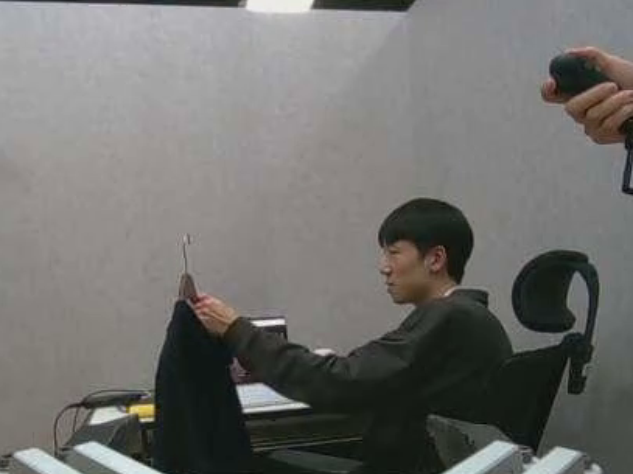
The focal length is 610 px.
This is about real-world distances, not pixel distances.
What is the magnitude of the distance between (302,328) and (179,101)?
98.3 cm

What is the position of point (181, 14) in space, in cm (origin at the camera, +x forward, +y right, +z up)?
(232.1, -51.3, 83.6)

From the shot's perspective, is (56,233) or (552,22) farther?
(56,233)

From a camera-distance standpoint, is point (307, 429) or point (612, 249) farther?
point (307, 429)

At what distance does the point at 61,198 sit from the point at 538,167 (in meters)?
1.588

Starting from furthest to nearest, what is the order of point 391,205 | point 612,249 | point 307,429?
point 391,205, point 307,429, point 612,249

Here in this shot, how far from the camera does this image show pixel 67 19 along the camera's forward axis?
2224 mm

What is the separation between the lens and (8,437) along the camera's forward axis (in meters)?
2.015

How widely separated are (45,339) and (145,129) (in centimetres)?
85.5

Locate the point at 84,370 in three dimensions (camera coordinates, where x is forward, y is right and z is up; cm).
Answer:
(211.3, -84.2, -48.5)

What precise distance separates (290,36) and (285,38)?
20mm

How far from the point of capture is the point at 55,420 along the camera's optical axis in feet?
6.778

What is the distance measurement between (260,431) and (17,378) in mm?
914

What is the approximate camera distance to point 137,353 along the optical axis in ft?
7.123

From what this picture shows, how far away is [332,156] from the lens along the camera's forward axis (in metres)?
2.453

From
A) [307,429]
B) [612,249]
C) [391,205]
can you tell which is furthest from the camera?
[391,205]

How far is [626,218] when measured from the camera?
4.873ft

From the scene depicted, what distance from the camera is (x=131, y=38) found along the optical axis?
7.484 ft

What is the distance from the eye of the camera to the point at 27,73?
85.22 inches

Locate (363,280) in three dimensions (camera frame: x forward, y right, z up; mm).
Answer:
(2438, 180, -175)

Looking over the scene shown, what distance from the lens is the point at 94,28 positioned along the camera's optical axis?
2.246 metres

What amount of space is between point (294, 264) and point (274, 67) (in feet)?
2.537

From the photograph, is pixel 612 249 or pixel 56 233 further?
pixel 56 233
